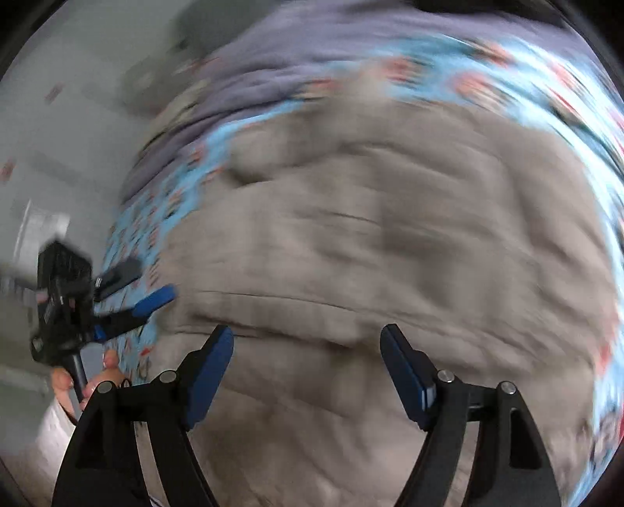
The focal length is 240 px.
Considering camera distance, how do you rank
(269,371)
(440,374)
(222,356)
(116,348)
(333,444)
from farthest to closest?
(116,348)
(269,371)
(333,444)
(222,356)
(440,374)

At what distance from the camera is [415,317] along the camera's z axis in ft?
0.448

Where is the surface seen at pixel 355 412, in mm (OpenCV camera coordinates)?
(32, 98, 139)

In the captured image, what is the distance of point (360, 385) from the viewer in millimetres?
145

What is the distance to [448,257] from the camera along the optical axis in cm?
13.3

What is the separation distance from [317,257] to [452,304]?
0.109 m

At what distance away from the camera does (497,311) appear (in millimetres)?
107

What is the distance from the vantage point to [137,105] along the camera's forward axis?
1.274 metres

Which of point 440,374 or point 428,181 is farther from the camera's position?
point 428,181

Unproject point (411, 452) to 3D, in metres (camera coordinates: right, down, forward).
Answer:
(0.067, 0.121, 0.112)

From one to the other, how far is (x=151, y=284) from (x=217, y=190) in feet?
0.748

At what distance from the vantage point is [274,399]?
0.174 meters

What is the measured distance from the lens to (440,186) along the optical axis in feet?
0.481

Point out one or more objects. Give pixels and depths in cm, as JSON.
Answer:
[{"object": "jacket", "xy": [390, 242], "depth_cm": 15.9}]

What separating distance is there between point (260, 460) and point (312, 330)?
133mm

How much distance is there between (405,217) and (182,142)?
2.241ft

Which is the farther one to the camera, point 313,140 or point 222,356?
point 313,140

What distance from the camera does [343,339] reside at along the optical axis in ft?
0.528
